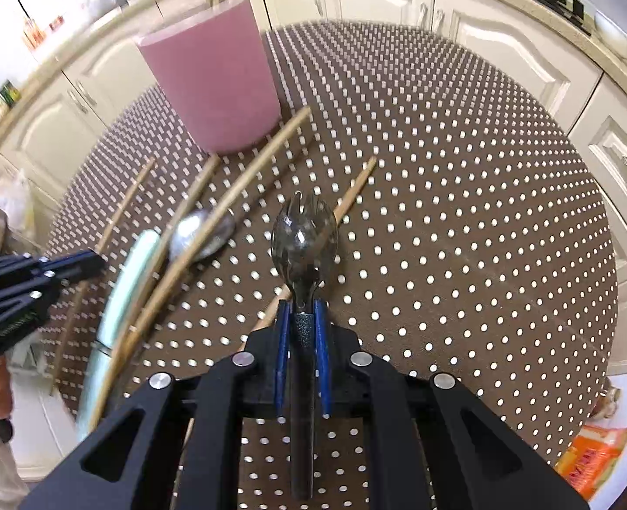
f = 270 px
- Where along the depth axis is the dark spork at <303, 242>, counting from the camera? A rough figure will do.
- 12 centimetres
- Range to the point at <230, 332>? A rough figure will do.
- 14 centimetres
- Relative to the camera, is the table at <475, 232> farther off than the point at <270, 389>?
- yep
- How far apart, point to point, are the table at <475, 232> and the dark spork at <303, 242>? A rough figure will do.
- 11 centimetres
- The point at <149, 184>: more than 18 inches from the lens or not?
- nope
